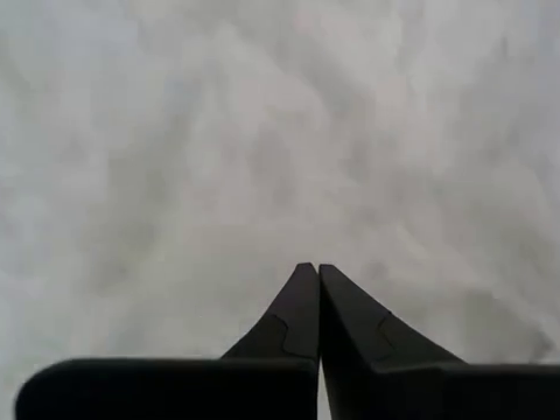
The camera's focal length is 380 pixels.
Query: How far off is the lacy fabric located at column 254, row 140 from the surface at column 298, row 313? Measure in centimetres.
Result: 11.9 cm
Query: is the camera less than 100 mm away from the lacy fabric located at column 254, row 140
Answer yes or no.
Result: no
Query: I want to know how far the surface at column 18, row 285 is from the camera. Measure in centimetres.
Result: 18.3 cm
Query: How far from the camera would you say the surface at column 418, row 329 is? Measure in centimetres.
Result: 15.8 cm
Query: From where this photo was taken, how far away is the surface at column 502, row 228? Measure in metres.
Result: 0.158 m
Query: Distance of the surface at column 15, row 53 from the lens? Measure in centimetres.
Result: 19.8 cm
